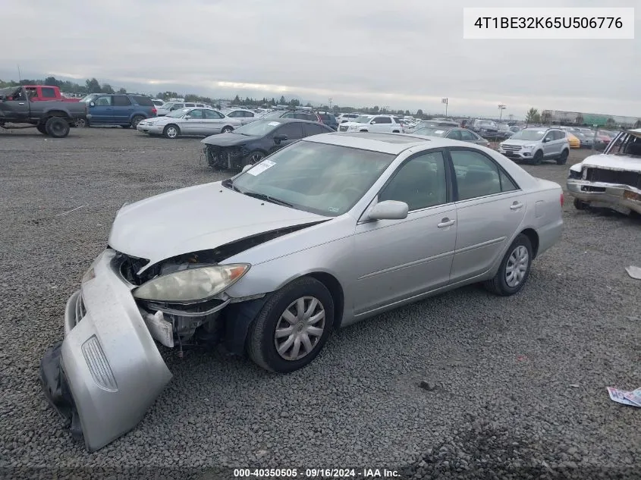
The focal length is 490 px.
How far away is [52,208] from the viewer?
312 inches

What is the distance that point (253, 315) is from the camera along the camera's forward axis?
312cm

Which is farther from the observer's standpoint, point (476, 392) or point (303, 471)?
point (476, 392)

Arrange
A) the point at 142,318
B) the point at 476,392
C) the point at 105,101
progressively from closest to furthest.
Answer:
1. the point at 142,318
2. the point at 476,392
3. the point at 105,101

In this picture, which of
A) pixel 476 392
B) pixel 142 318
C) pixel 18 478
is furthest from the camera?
pixel 476 392

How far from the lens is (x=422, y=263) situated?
4.08m

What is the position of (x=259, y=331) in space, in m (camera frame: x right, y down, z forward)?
(-0.39, 0.59, 3.16)

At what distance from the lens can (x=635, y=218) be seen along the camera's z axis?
31.9 ft

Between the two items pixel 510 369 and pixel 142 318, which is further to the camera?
pixel 510 369

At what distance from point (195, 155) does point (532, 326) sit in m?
14.1

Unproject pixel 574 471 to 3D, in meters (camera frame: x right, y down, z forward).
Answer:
(1.41, 1.28, 2.74)

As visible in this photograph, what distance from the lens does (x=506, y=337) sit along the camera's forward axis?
14.0 feet

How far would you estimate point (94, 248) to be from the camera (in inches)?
232

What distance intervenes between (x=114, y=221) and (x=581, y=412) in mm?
3658

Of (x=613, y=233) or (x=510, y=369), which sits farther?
(x=613, y=233)

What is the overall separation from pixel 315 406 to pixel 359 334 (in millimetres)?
1078

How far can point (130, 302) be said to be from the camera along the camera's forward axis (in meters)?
2.90

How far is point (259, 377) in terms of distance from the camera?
3408 millimetres

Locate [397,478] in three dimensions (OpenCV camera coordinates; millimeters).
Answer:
(407, 1268, 2623)

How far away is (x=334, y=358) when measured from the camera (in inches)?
147

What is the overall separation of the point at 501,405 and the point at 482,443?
46 cm

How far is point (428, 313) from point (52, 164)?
1155 centimetres

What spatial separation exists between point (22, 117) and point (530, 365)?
66.4ft
